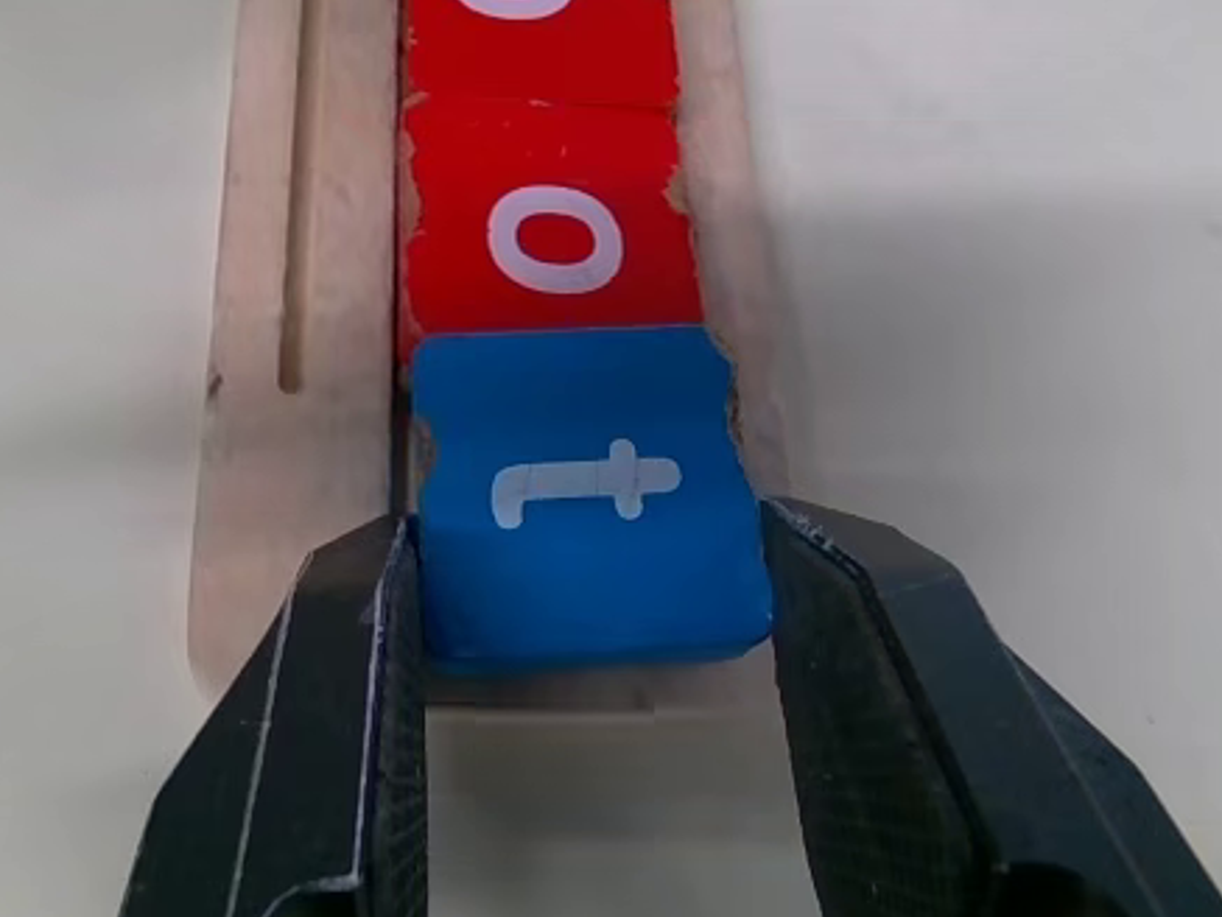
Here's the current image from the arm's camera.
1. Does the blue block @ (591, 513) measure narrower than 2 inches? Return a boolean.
true
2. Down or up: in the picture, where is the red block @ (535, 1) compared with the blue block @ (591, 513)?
up
